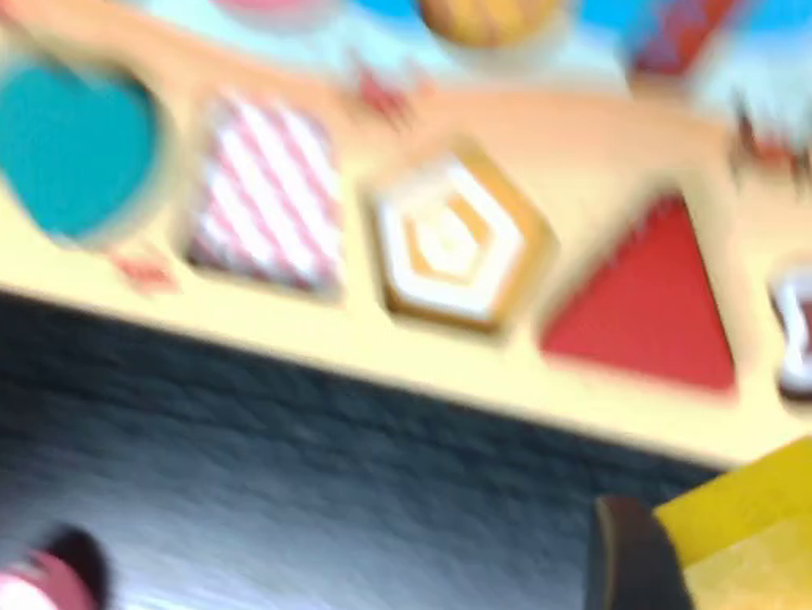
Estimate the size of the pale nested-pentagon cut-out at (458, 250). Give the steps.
Real size ≈ 3.6 cm
Opposite edges: (410, 171), (502, 324)
Size in the image = √((502 − 410)² + (324 − 171)²) = 179 px
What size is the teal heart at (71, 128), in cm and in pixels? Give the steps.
Real size ≈ 3.6 cm
Opposite edges: (25, 64), (127, 207)
Size in the image = √((127 − 25)² + (207 − 64)²) = 176 px
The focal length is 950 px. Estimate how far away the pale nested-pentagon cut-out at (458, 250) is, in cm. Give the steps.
Distance from the camera = focal length × real size / size in the image = 950 × 3.6 / 179 = 19.1 cm
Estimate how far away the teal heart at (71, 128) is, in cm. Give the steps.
Distance from the camera = focal length × real size / size in the image = 950 × 3.6 / 176 = 19.4 cm
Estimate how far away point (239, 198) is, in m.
0.20
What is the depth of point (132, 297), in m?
0.21
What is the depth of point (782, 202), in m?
0.17
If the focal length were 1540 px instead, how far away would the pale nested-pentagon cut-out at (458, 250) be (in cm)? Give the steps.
Distance from the camera = focal length × real size / size in the image = 1540 × 3.6 / 179 = 31.0 cm
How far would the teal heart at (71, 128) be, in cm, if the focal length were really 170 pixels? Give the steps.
Distance from the camera = focal length × real size / size in the image = 170 × 3.6 / 176 = 3.5 cm
